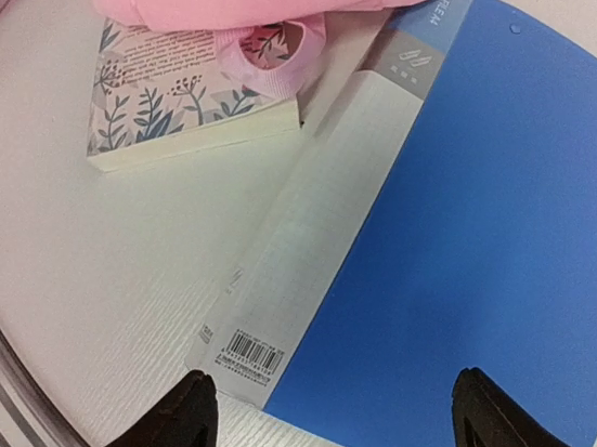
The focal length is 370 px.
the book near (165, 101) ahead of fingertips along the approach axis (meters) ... 0.14
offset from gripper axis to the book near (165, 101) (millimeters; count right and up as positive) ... (-101, 53)
